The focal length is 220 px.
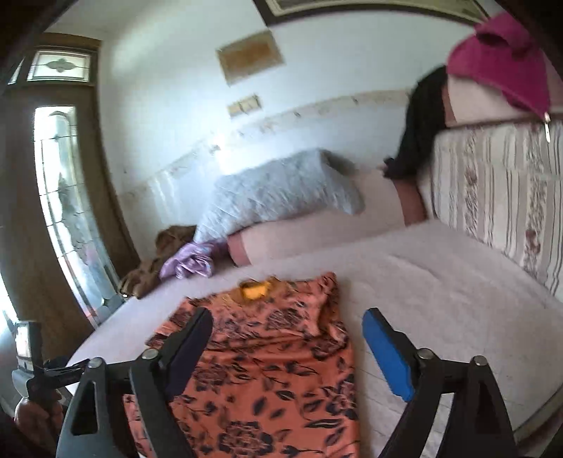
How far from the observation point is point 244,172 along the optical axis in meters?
0.945

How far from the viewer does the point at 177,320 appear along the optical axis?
498 mm

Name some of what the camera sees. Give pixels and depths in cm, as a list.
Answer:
- lilac garment (190, 264): 80.4 cm
- grey pillow (282, 190): 73.8 cm

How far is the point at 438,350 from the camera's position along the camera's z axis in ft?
0.762

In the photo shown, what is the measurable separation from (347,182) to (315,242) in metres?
0.251

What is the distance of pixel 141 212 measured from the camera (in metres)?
1.227

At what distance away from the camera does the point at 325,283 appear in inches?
18.96

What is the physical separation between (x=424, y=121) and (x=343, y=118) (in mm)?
430

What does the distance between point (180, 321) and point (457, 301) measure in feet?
2.076

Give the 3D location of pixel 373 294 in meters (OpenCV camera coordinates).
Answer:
(0.187, 0.097, 0.429)

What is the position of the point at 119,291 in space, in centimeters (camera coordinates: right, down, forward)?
(-89.7, 23.3, 89.7)

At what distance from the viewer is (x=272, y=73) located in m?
0.824

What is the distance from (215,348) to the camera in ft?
1.253

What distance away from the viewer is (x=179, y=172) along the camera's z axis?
1.089m

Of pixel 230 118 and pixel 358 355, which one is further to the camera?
pixel 230 118

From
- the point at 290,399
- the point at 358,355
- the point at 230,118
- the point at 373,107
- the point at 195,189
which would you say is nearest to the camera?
the point at 290,399

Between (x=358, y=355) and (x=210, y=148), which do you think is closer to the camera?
(x=358, y=355)

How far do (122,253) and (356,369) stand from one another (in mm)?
1477
